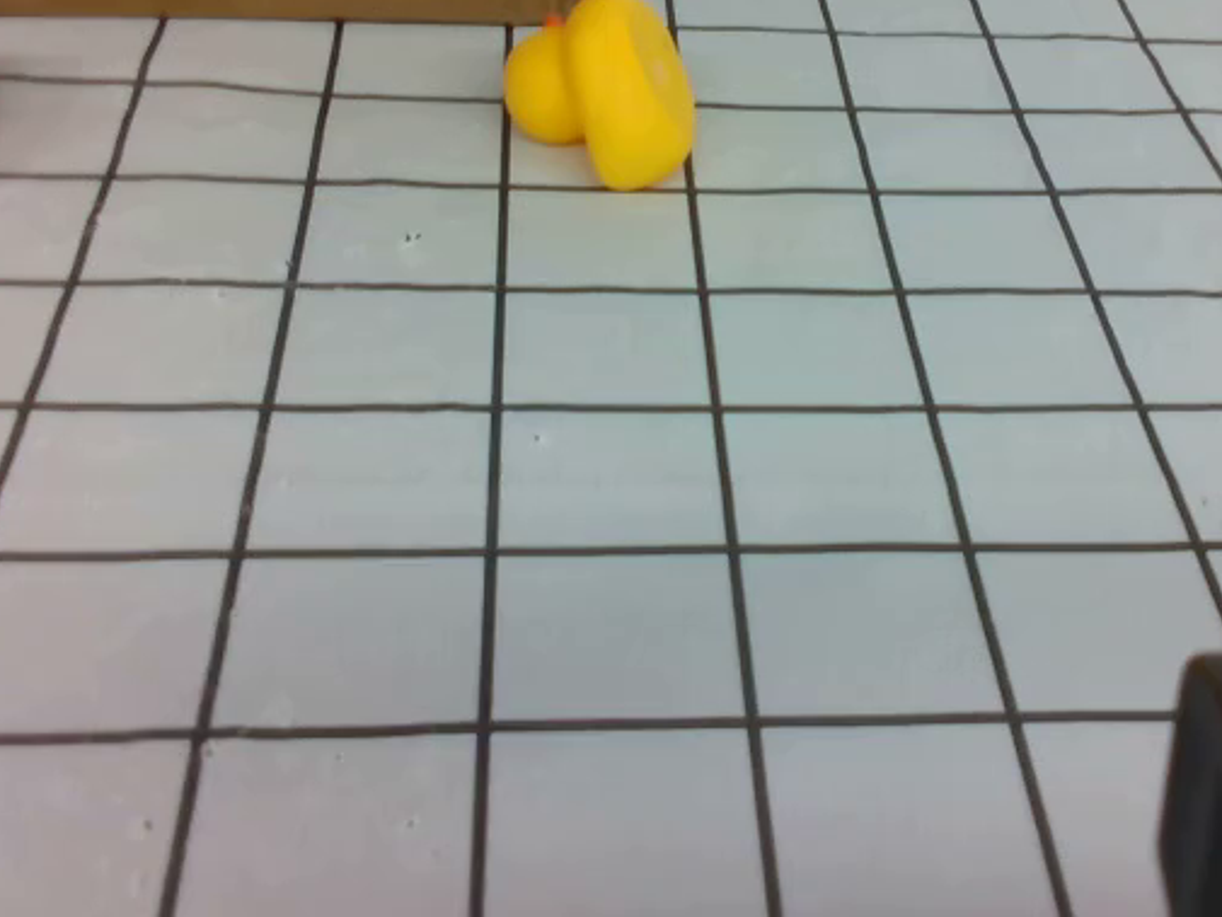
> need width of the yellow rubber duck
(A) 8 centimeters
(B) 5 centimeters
(B) 5 centimeters
